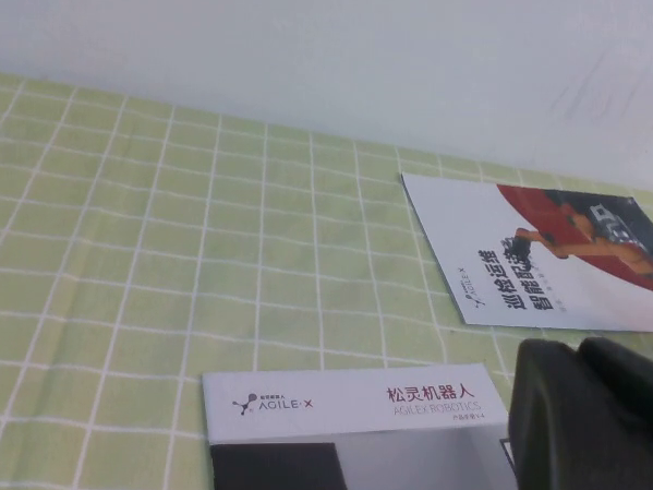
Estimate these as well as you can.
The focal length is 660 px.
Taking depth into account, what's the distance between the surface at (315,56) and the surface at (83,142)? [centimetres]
It comes to 24.3 cm.

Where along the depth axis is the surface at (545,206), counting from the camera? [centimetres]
Roughly 71.3 cm from the viewpoint.

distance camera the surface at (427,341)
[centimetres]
That's 50.8 cm.

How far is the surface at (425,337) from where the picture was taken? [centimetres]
Close to 51.1 cm.

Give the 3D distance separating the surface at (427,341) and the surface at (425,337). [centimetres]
Roughly 0.4 cm in a straight line.

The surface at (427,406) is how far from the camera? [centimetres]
Close to 45.7 cm.

